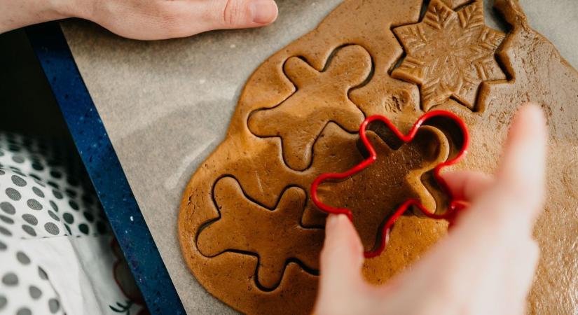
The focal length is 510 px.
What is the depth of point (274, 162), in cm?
29.8
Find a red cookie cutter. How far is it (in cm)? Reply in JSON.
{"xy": [426, 119], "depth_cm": 28.6}
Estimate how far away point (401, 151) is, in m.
0.29
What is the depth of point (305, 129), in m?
0.30
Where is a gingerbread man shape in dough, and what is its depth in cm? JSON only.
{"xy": [261, 232], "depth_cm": 29.5}
